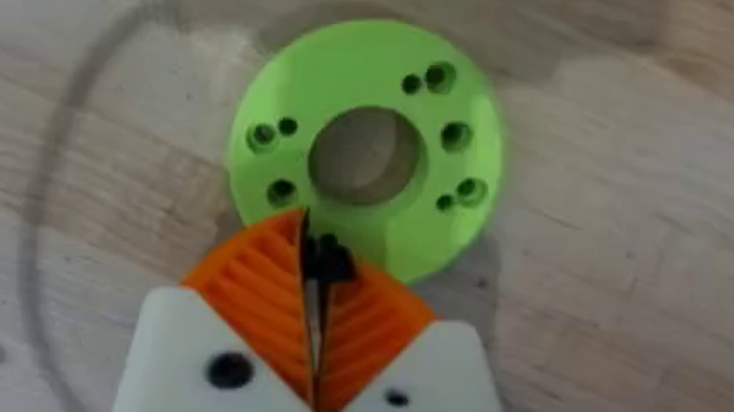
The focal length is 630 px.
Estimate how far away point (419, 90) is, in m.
0.206
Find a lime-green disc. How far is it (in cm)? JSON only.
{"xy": [374, 62], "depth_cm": 20.1}
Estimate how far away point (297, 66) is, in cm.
19.8
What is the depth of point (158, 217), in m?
0.221
